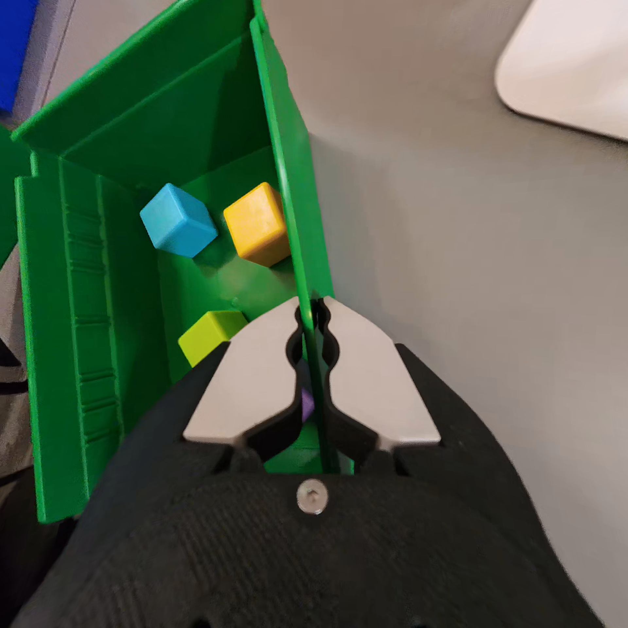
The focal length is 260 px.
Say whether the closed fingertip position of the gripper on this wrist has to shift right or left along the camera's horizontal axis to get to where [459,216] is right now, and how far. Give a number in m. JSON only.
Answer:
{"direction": "right", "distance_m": 0.100}

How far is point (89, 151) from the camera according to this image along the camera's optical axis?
214 millimetres

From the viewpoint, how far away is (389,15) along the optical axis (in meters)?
0.201

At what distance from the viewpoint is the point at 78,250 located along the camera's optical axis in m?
0.212

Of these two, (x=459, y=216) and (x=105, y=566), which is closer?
(x=105, y=566)

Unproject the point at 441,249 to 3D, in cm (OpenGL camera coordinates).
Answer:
(9.0, 4.5, -18.5)

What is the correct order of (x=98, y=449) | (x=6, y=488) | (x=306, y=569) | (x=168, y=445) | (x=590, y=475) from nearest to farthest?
(x=306, y=569), (x=168, y=445), (x=590, y=475), (x=98, y=449), (x=6, y=488)

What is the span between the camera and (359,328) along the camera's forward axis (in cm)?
10.4

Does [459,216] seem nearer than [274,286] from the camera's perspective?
Yes

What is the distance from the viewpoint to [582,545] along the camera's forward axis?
0.506 feet

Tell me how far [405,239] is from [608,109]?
0.127 meters

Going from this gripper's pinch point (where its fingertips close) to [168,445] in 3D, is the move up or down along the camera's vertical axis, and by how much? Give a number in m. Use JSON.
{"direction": "down", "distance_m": 0.038}

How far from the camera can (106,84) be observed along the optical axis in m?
0.175

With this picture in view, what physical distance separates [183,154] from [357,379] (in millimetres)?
254

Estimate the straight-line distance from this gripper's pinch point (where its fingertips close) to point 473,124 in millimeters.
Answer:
167

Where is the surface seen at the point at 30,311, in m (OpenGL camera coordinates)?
(-0.198, 0.002, -0.184)

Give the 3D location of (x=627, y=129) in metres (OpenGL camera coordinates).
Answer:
(0.176, 0.104, -0.148)

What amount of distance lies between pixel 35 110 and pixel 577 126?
63.4 cm

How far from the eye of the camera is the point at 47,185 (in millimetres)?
201

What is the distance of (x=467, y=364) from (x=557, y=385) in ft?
0.160

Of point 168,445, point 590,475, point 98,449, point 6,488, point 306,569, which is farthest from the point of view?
point 6,488

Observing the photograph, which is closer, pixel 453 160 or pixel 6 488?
pixel 453 160

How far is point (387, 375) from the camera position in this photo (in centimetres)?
8.3

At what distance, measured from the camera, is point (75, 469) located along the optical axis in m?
0.188

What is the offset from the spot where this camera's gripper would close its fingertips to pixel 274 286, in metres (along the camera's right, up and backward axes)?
(-0.033, 0.017, -0.080)

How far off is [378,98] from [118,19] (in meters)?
0.355

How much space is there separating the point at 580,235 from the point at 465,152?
8.8cm
